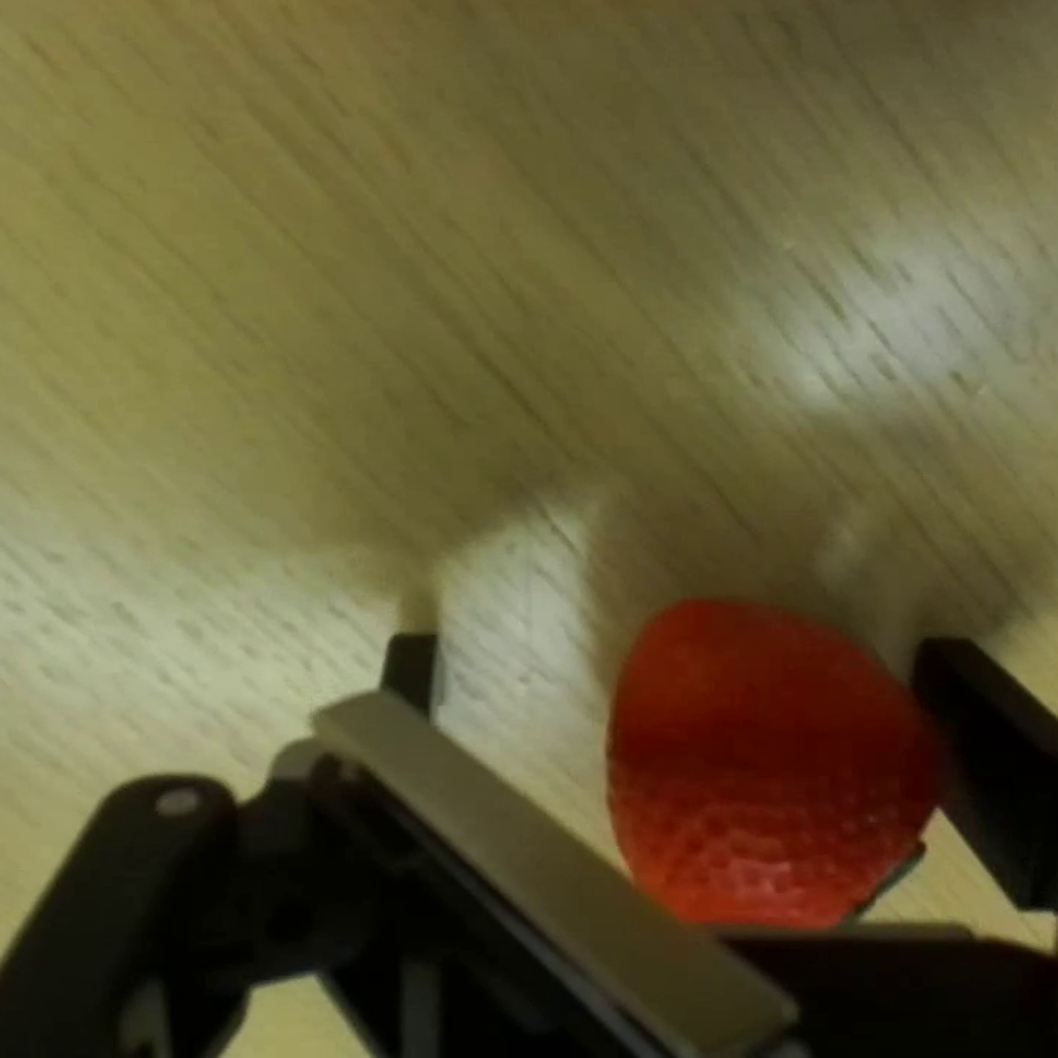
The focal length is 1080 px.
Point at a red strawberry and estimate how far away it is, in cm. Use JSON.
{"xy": [773, 744], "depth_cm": 13.9}
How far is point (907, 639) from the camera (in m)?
0.16
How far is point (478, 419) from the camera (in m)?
0.15
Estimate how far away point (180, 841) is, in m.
0.10
